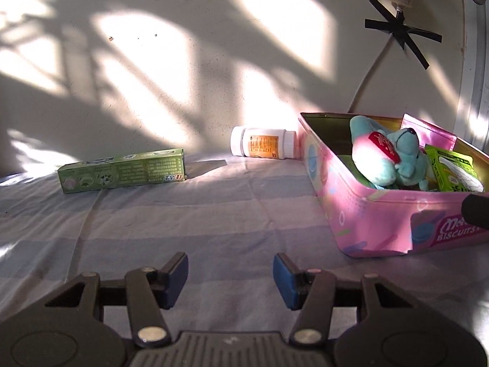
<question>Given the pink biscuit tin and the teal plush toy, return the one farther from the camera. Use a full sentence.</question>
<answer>Between the pink biscuit tin and the teal plush toy, the more distant from the lens is the teal plush toy.</answer>
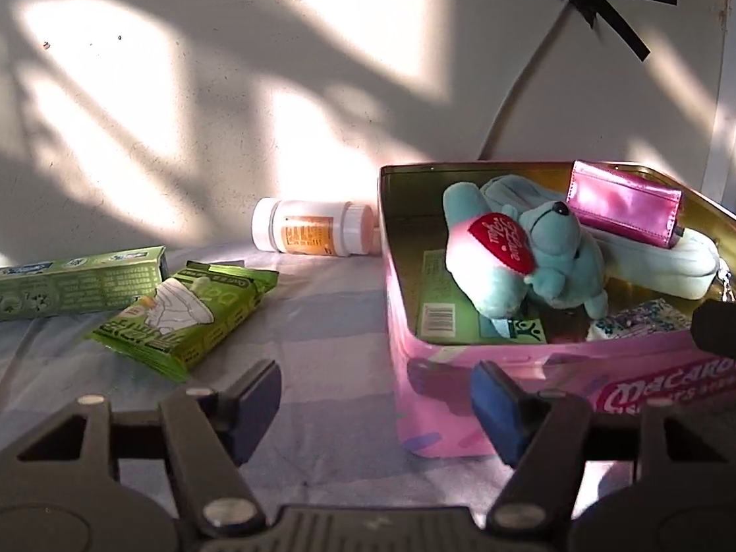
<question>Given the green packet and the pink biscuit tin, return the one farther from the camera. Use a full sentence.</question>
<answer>Between the green packet and the pink biscuit tin, the more distant from the lens is the green packet.</answer>
